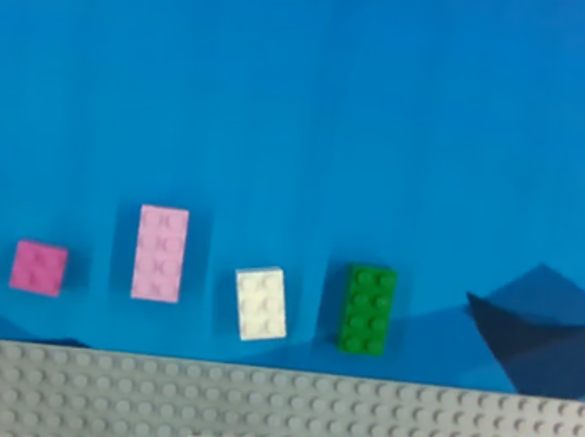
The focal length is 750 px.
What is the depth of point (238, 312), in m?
0.273
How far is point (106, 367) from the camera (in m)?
0.269
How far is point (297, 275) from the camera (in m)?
0.272
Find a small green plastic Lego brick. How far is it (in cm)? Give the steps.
Position in the image: (369, 290)
Edges: (360, 354), (374, 268)
Size in the image = √((374 - 360)² + (354 - 268)²) = 87 px
Real size ≈ 3.1 cm
Distance from the camera = focal length × real size / size in the image = 750 × 3.1 / 87 = 26.7 cm
